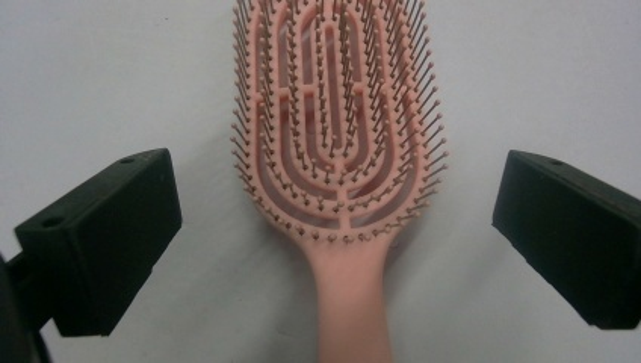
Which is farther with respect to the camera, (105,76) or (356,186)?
(105,76)

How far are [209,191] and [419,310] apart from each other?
91mm

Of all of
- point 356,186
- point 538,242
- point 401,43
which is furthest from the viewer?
point 401,43

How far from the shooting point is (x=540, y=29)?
0.148 meters

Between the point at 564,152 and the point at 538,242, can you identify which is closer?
the point at 538,242

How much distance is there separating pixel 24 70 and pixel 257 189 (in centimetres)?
12.0

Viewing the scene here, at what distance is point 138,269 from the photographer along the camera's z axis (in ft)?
0.238

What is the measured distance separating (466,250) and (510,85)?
0.075 m

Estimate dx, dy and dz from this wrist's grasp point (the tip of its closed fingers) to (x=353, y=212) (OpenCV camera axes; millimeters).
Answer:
(6, 15, 0)

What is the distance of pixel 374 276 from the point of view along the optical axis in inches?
3.98

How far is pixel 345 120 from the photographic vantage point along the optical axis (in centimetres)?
12.2

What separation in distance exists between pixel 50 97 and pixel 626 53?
0.824 feet

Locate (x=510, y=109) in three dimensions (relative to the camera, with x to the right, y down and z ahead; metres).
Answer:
(0.080, -0.031, 0.138)

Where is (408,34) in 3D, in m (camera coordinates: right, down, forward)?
(0.036, -0.061, 0.135)

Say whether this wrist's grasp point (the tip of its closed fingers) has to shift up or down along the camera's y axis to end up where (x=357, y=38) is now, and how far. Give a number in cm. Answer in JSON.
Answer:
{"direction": "up", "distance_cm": 5.3}

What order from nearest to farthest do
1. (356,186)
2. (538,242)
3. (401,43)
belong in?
1. (538,242)
2. (356,186)
3. (401,43)

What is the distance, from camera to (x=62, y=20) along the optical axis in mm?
147

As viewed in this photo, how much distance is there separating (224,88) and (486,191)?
11.6 cm

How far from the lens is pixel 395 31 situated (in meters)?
0.135

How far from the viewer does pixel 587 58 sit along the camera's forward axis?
0.145 meters

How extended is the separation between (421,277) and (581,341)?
60mm

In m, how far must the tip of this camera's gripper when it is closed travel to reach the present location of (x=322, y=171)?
0.009

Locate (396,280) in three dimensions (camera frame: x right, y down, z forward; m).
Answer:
(0.028, 0.036, 0.121)

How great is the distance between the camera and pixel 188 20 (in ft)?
0.484

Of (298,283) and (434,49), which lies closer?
(298,283)

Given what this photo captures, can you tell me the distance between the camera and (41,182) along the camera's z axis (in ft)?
0.424

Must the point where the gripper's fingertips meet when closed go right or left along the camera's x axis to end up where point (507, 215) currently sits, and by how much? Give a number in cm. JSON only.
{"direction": "right", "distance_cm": 4.5}
